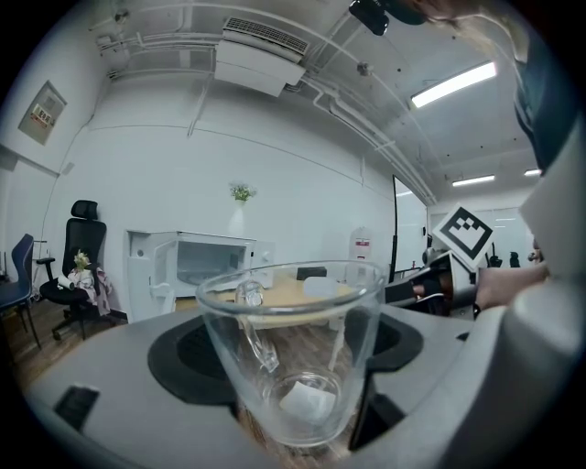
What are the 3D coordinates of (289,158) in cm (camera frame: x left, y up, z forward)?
(3.3, 99.9, 167.3)

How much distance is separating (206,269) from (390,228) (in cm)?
334.5

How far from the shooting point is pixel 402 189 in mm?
1170

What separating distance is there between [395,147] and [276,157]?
214.7 cm

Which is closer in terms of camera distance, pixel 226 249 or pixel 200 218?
pixel 226 249

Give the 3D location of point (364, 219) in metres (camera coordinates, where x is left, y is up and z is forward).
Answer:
(-1.275, 0.261, 2.260)

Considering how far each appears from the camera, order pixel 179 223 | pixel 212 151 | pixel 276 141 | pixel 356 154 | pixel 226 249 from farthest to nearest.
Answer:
pixel 356 154 → pixel 276 141 → pixel 212 151 → pixel 179 223 → pixel 226 249

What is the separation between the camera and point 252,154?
1.46 meters

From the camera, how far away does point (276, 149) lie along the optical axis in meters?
1.59

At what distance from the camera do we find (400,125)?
74.95 inches

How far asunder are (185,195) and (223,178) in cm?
43.2

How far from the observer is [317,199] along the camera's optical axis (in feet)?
5.97

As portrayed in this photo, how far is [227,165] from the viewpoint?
133.8cm

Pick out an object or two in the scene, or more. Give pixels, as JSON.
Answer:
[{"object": "clear glass cup", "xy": [293, 354]}]

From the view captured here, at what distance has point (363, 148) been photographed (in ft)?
7.92

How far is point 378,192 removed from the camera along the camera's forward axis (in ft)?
8.30

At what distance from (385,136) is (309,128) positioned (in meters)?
1.26
